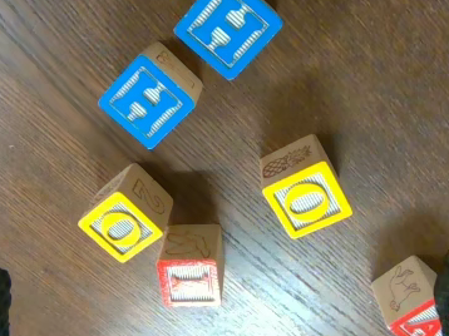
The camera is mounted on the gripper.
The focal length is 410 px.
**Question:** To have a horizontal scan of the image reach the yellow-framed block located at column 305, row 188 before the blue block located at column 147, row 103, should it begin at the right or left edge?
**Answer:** right

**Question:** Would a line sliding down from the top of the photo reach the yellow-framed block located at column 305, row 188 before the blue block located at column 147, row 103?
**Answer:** no

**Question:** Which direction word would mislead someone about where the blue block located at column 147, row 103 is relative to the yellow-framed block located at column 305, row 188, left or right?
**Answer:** right

